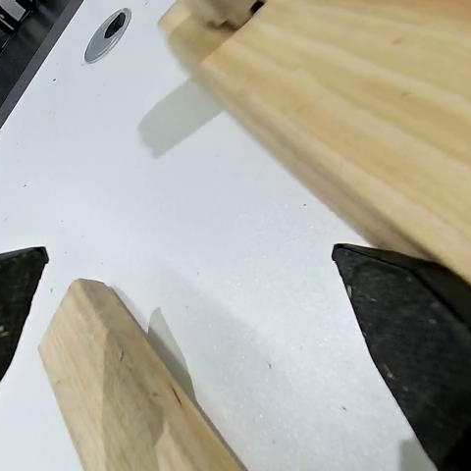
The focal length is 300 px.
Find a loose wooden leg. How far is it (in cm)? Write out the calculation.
Location: (125, 392)
Edge pixels: (71, 436), (169, 370)
Span in pixels = √((169 - 71)² + (436 - 370)²) = 118 px
True span ≈ 4.8 cm
Depth = focal length · true span / span in pixels = 300 · 4.8 / 118 = 12.2 cm
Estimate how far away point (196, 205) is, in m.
0.153
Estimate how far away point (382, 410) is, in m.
0.084
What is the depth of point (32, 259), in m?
0.090
